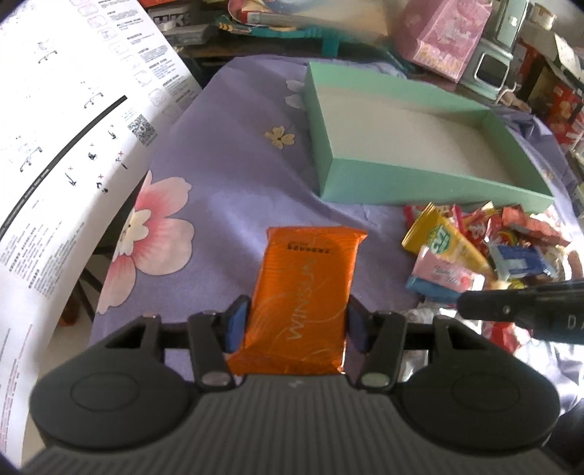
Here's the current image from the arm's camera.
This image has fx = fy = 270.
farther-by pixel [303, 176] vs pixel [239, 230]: 42 millimetres
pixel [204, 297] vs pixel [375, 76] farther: pixel [375, 76]
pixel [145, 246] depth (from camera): 224 millimetres
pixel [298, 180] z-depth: 278 millimetres
